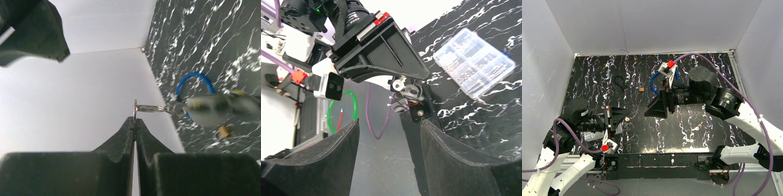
Can you tell how far point (21, 70) is from the camera (centimeters)?
89.8
Work out how far point (111, 59) is from the camera's viewpoint. Use centimeters.
101.2
Which one is more distant from the lens: point (194, 9) or point (56, 89)?
point (56, 89)
Point (117, 92) is how far from the camera (centimeters)?
90.8
I want to know how far point (141, 89) is from the camera. Use centimeters.
93.5
How far away from the viewer does point (164, 177) sit (centimeters)?
3.1
Length of the straight line joining point (164, 177) and point (56, 89) (centimeters)?
91.9
